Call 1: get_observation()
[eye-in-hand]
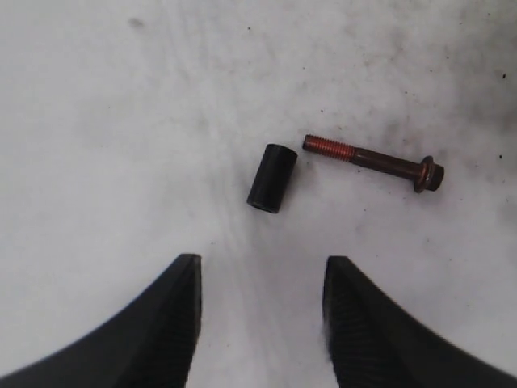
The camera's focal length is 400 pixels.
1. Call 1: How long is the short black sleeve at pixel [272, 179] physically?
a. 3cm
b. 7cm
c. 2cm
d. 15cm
a.
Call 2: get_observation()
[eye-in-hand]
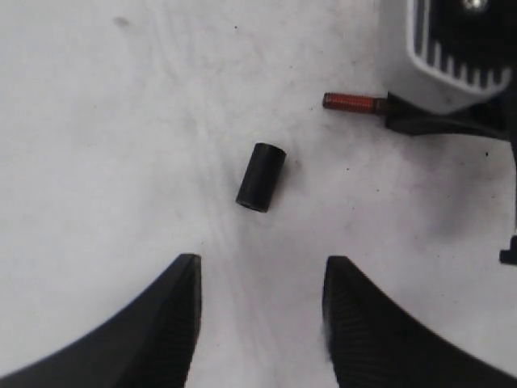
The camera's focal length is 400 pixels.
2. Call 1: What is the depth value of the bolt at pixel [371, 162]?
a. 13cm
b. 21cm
b.
